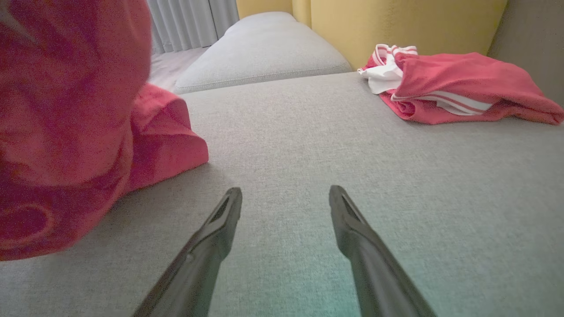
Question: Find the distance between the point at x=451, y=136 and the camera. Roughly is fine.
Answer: Depth: 22 centimeters.

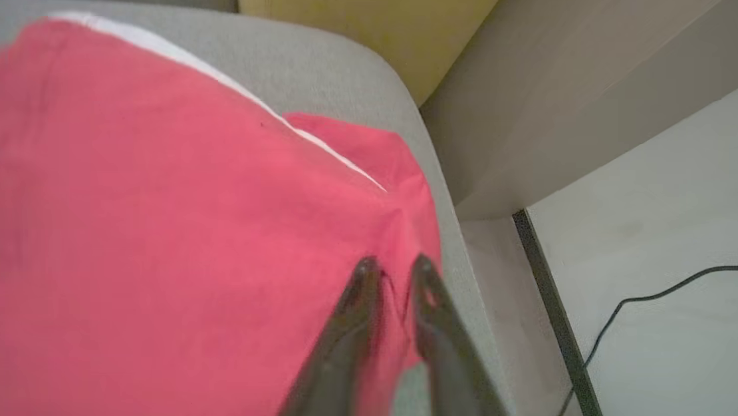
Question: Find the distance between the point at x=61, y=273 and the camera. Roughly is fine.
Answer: Depth: 16 centimeters.

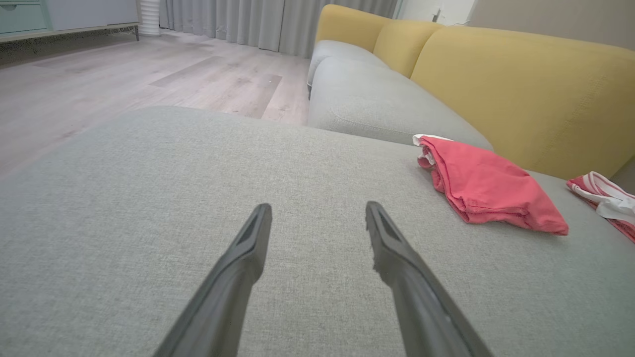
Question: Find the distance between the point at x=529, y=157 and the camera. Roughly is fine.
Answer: Depth: 69 centimeters.

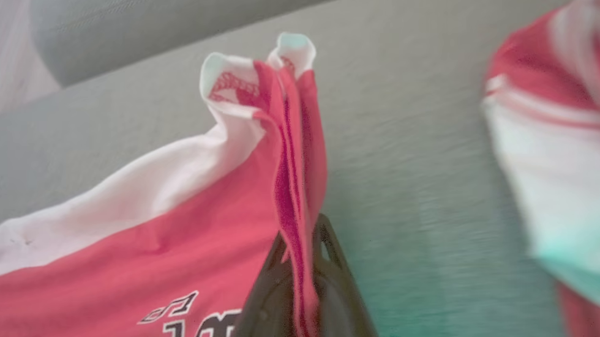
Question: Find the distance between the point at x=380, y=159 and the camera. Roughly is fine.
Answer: Depth: 15 centimeters.

